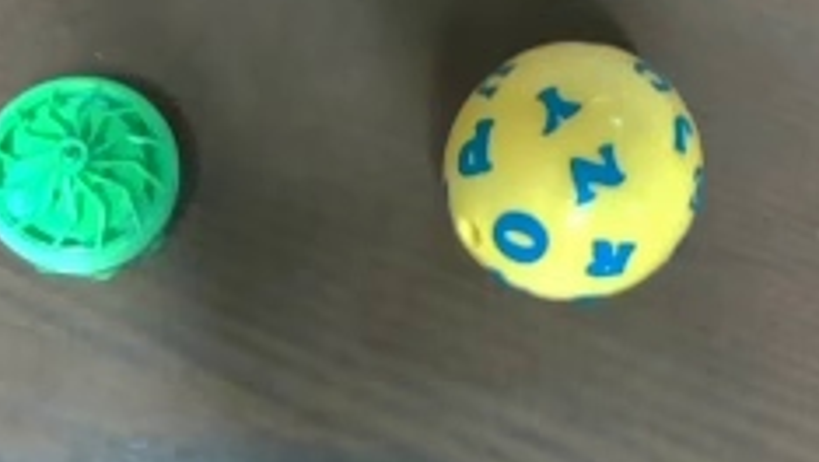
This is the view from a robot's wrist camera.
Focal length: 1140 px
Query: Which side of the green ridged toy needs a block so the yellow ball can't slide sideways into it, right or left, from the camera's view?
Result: right
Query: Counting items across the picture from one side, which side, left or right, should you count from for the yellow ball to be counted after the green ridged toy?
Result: left
